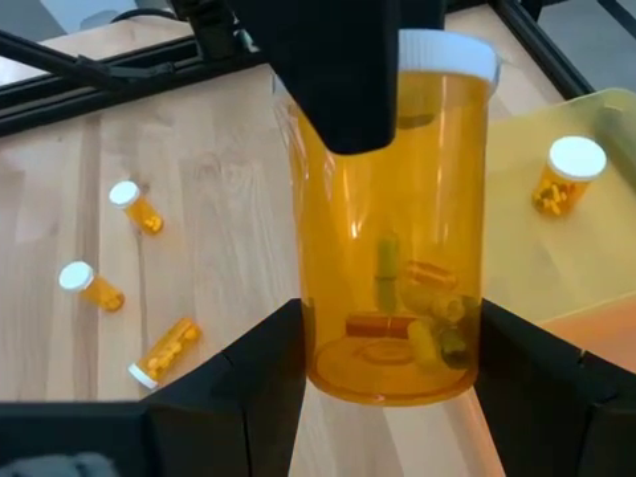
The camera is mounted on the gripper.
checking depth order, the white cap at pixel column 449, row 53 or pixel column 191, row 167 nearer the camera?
white cap at pixel column 449, row 53
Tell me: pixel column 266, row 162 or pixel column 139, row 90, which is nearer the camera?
pixel column 266, row 162
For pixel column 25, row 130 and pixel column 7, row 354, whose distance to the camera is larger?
pixel column 25, row 130
